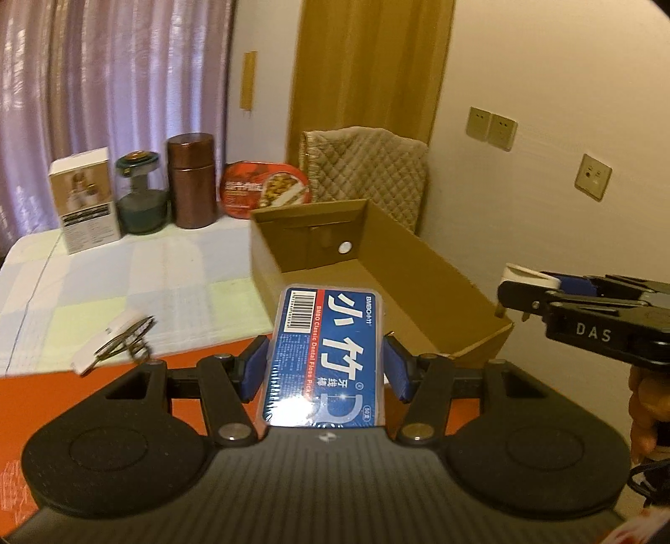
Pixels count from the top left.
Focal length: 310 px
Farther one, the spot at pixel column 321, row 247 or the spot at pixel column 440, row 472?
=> the spot at pixel column 321, row 247
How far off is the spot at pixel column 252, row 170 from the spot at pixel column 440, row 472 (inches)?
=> 27.3 inches
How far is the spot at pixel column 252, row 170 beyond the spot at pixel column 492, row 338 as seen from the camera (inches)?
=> 14.6 inches
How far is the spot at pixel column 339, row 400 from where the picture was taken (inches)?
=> 4.8 inches
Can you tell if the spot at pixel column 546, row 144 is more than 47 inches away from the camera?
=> no
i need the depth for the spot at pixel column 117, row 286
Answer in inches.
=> 18.2 inches
